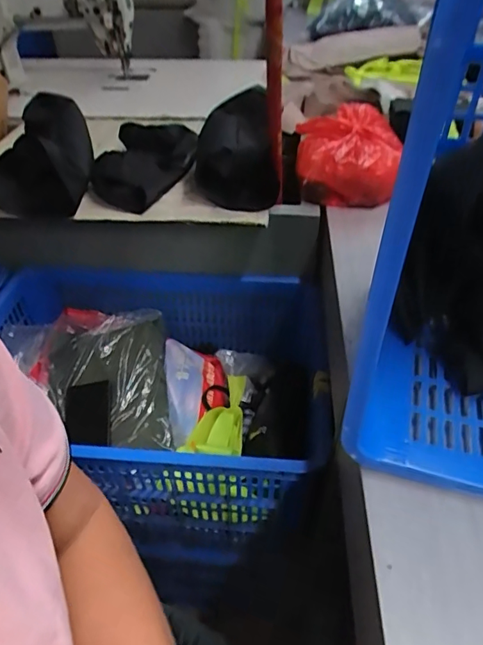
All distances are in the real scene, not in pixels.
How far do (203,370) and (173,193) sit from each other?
0.350 m

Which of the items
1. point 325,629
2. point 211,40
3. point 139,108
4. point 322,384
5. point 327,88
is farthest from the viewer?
point 211,40

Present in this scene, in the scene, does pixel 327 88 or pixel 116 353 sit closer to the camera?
pixel 116 353

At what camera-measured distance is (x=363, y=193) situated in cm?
81.3

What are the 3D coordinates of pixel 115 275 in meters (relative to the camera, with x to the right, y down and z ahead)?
(-0.238, -0.089, 0.901)

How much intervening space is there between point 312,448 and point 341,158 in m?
0.477

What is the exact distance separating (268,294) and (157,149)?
0.351 meters

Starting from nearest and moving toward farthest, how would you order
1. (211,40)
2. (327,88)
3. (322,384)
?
(322,384), (327,88), (211,40)

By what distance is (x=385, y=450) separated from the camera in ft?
1.491

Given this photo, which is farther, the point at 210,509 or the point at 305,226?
the point at 305,226

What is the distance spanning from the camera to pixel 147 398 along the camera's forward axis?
0.839 metres

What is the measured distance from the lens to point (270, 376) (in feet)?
3.376

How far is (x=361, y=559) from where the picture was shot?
0.521 metres

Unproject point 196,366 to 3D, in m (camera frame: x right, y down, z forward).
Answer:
(-0.091, 0.089, 0.963)

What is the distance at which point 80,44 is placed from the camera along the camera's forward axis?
4.261 ft

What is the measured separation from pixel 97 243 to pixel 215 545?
0.560 m

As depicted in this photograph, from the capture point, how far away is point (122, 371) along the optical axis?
0.852 metres

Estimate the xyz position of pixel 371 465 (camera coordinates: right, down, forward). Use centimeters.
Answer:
(12.5, 13.8, 45.9)

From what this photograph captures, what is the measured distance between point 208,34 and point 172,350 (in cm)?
151.5

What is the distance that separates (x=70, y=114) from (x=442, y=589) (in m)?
0.860

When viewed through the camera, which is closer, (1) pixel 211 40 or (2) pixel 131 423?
(2) pixel 131 423

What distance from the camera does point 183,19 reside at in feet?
5.941

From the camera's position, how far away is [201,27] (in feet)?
6.023
